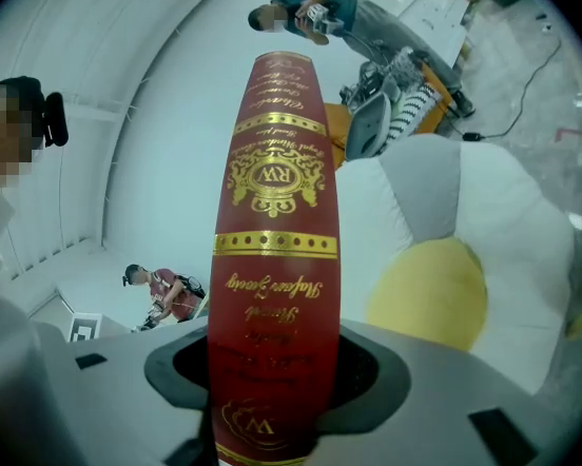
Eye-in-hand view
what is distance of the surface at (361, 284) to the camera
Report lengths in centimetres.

roughly 54.9cm

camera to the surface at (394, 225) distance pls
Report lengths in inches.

roughly 19.3in

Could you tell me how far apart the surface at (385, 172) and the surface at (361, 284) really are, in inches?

roughly 15.9in

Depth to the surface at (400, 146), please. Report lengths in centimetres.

roughly 43.3cm

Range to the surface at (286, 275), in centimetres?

roughly 6.4cm

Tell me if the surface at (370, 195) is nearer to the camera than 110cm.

yes

